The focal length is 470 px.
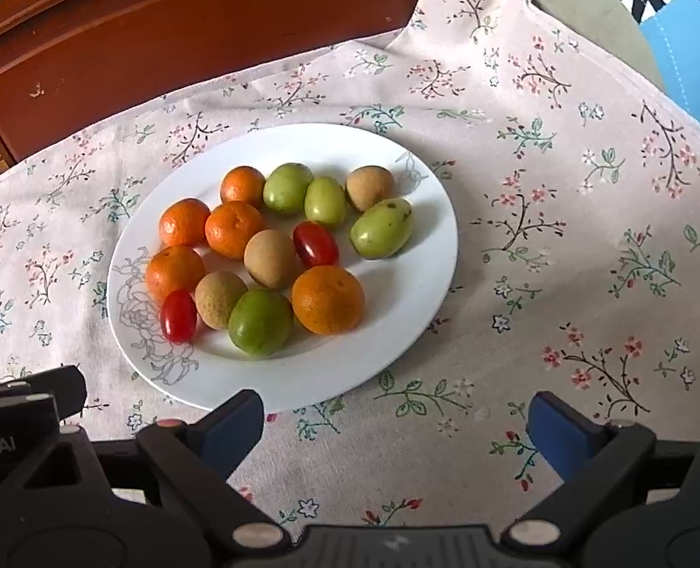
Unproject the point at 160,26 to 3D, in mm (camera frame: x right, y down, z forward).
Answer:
(-161, -210, 324)

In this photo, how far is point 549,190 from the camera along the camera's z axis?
281mm

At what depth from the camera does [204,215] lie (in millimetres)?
262

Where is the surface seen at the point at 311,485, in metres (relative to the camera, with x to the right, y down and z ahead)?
(-0.019, 0.090, 0.196)

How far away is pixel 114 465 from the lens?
0.265ft

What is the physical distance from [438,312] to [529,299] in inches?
1.91

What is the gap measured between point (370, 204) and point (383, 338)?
85 millimetres

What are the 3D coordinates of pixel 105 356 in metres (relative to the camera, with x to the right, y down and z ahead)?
(-0.145, 0.042, 0.250)

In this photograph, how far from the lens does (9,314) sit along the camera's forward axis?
278 mm

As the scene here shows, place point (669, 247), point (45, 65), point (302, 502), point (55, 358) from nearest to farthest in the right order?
point (302, 502)
point (669, 247)
point (55, 358)
point (45, 65)

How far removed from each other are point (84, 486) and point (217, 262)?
212mm

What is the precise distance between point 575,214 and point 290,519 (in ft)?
0.778

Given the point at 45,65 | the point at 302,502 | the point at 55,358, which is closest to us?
the point at 302,502

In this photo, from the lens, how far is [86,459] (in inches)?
2.82

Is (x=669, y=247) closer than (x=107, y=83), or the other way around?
(x=669, y=247)

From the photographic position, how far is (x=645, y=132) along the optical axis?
0.709 feet

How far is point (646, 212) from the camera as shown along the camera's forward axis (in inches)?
8.84

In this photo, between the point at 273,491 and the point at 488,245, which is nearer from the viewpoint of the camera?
the point at 273,491

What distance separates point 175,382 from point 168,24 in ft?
0.949

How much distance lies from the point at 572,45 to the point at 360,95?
6.86 inches

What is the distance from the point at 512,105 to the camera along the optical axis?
0.324 metres

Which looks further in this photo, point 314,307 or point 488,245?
point 488,245

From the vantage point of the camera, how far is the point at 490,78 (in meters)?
0.342
